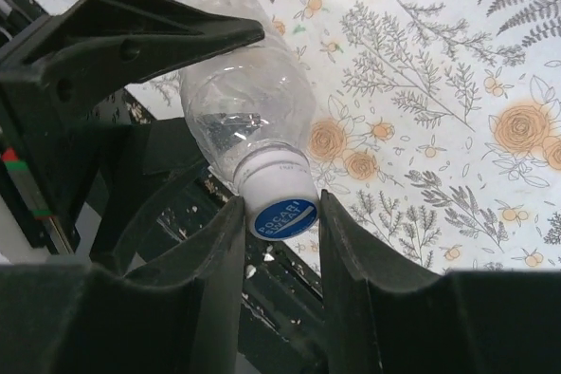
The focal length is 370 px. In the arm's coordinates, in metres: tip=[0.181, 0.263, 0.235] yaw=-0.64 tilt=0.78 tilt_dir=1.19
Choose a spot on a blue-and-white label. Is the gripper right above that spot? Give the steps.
Blue-and-white label: at (285, 218)
Going straight down, the gripper lands at: (284, 202)
Offset right in the picture ≈ 0.004 m
Offset up in the picture ≈ -0.003 m
Picture right, in the arm's axes = (cos(yaw), sin(yaw)) = (cos(-0.64), sin(-0.64)) = (0.802, -0.597)
Picture up, in the arm's axes = (-sin(yaw), cos(yaw)) = (0.597, 0.802)
Move = offset right × picture right + offset up × picture up = 0.004 × (0.802, -0.597) + (-0.003) × (0.597, 0.802) = (0.001, -0.005) m
New position = tip + move = (0.181, 0.263) + (0.001, -0.005) = (0.182, 0.258) m
Length of the move = √(0.001² + (-0.005)²) = 0.005 m
Lined up (within 0.02 m)? 0.005 < 0.02, so yes
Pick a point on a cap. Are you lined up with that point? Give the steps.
Cap: at (273, 180)
Going straight down, the gripper lands at: (284, 202)
Offset right in the picture ≈ -0.001 m
Offset up in the picture ≈ 0.011 m
Picture right, in the arm's axes = (cos(yaw), sin(yaw)) = (cos(-0.64), sin(-0.64)) = (0.802, -0.597)
Picture up, in the arm's axes = (-sin(yaw), cos(yaw)) = (0.597, 0.802)
Move = offset right × picture right + offset up × picture up = -0.001 × (0.802, -0.597) + 0.011 × (0.597, 0.802) = (0.006, 0.009) m
New position = tip + move = (0.181, 0.263) + (0.006, 0.009) = (0.187, 0.272) m
Length of the move = √(0.006² + 0.009²) = 0.011 m
Lined up (within 0.02 m)? 0.011 < 0.02, so yes
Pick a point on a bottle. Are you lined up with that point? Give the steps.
Bottle: at (247, 98)
Going straight down, the gripper lands at: (284, 202)
Offset right in the picture ≈ -0.020 m
Offset up in the picture ≈ 0.041 m
Picture right, in the arm's axes = (cos(yaw), sin(yaw)) = (cos(-0.64), sin(-0.64)) = (0.802, -0.597)
Picture up, in the arm's axes = (-sin(yaw), cos(yaw)) = (0.597, 0.802)
Move = offset right × picture right + offset up × picture up = -0.020 × (0.802, -0.597) + 0.041 × (0.597, 0.802) = (0.008, 0.045) m
New position = tip + move = (0.181, 0.263) + (0.008, 0.045) = (0.189, 0.308) m
Length of the move = √(0.008² + 0.045²) = 0.046 m
Lined up (within 0.02 m)? 0.046 ≥ 0.02, so no
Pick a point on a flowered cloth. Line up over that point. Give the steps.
Flowered cloth: at (437, 35)
Going straight down, the gripper lands at: (284, 202)
Offset right in the picture ≈ 0.080 m
Offset up in the picture ≈ 0.100 m
Picture right, in the arm's axes = (cos(yaw), sin(yaw)) = (cos(-0.64), sin(-0.64)) = (0.802, -0.597)
Picture up, in the arm's axes = (-sin(yaw), cos(yaw)) = (0.597, 0.802)
Move = offset right × picture right + offset up × picture up = 0.080 × (0.802, -0.597) + 0.100 × (0.597, 0.802) = (0.124, 0.032) m
New position = tip + move = (0.181, 0.263) + (0.124, 0.032) = (0.305, 0.295) m
Length of the move = √(0.124² + 0.032²) = 0.128 m
Lined up before the move (within 0.02 m)? 0.128 ≥ 0.02, so no
